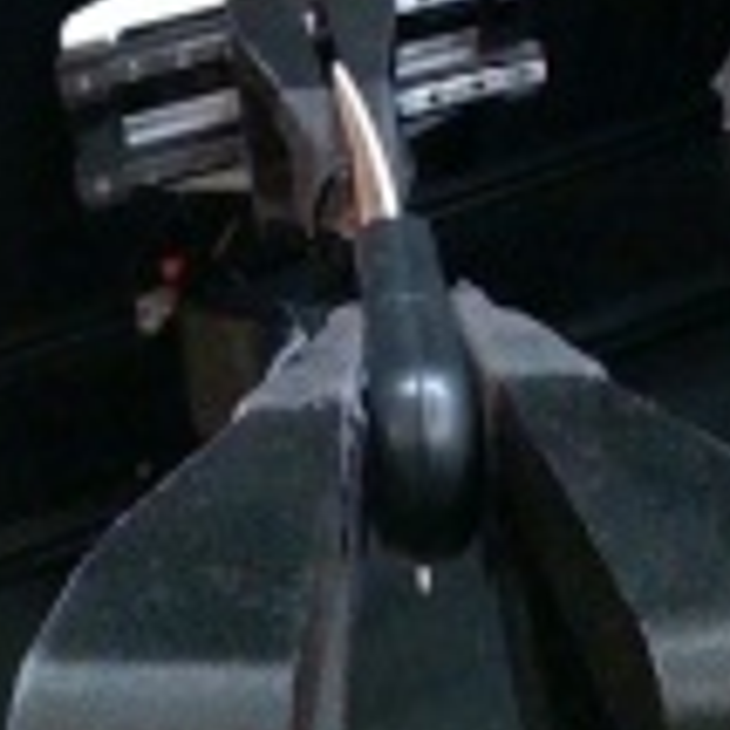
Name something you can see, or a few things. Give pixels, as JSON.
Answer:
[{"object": "dark reddish handle", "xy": [392, 283]}]

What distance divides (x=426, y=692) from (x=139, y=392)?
0.284 m

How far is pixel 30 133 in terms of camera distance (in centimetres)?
71.3

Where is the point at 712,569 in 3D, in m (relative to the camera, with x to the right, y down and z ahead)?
(0.026, 0.012, 0.083)

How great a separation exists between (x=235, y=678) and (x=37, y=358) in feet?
2.355

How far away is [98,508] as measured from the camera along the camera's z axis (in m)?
0.644

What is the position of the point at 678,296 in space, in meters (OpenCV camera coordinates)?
(0.205, -0.034, 0.700)

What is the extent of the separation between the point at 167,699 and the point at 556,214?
76.3 cm

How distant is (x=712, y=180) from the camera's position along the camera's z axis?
2.696ft

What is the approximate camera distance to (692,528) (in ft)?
0.289

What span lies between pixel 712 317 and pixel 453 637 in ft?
0.869

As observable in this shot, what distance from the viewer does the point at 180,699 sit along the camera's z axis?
0.074m

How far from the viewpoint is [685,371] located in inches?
26.96

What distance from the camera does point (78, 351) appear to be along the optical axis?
0.765 metres

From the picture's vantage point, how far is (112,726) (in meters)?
0.073
